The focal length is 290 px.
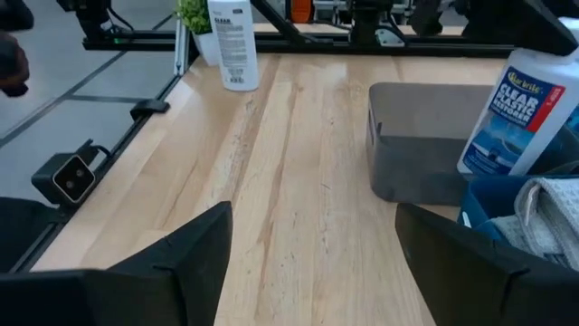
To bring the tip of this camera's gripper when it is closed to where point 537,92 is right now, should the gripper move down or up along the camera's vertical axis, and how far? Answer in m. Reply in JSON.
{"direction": "up", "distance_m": 0.081}

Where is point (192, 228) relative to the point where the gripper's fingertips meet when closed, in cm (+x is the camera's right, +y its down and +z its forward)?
(-3.8, -0.1, -2.8)

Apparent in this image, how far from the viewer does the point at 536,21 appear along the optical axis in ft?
0.77

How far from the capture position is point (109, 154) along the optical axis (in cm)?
40.4

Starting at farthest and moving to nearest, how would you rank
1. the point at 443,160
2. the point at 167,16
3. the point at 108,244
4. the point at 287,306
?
1. the point at 167,16
2. the point at 443,160
3. the point at 108,244
4. the point at 287,306

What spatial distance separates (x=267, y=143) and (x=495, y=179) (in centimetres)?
27.2

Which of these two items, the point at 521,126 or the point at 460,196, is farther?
the point at 460,196

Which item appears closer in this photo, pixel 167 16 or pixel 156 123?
pixel 156 123

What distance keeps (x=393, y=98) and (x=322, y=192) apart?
6.14 inches

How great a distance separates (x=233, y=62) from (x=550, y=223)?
0.45 meters

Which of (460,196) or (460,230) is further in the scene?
(460,196)

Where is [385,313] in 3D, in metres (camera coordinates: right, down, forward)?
(0.082, 0.127, 0.251)

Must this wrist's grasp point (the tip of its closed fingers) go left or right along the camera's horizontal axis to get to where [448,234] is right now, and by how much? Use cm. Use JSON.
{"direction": "right", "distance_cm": 3.2}

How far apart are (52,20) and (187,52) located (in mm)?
3924

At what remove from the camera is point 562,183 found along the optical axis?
226 millimetres

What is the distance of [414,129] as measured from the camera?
415mm

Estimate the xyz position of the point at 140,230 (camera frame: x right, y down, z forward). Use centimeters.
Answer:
(-16.3, 7.1, 31.8)

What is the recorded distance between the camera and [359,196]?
1.131ft

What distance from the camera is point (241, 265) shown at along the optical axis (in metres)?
0.29

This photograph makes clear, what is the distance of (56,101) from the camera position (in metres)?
2.07

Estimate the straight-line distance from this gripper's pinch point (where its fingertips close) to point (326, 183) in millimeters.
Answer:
255

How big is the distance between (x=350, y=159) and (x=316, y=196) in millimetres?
81

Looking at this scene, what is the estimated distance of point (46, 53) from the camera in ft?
8.75

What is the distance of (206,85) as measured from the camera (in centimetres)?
54.6

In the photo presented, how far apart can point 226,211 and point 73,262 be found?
0.29m

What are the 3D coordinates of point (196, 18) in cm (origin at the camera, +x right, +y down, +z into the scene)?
(-16.9, -26.3, 52.5)

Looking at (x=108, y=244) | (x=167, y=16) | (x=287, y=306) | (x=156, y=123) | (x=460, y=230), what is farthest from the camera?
(x=167, y=16)
